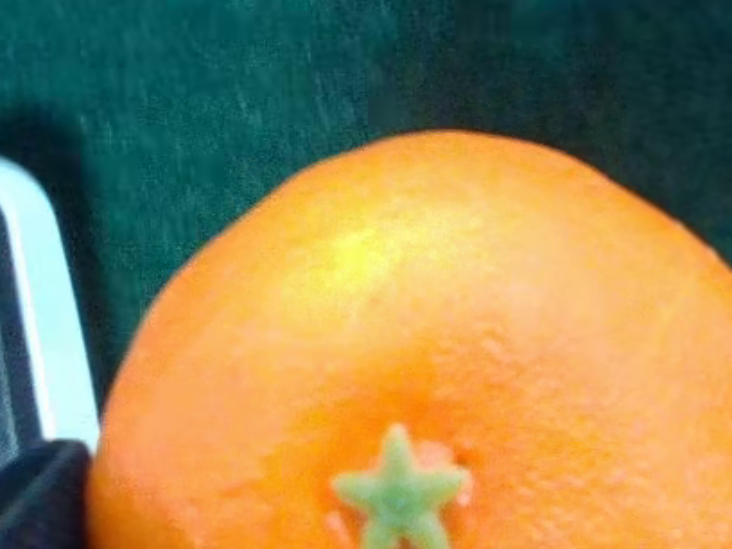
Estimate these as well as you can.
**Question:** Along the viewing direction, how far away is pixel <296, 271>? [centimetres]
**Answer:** 9.5 cm.

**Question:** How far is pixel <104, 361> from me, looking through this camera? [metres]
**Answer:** 0.232 m.

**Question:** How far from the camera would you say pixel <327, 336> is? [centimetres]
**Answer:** 9.0 cm.

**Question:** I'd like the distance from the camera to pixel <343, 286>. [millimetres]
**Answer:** 92 mm.

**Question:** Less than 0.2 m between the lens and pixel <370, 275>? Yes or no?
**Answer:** Yes.

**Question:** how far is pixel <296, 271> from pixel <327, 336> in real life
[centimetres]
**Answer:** 0.7 cm.

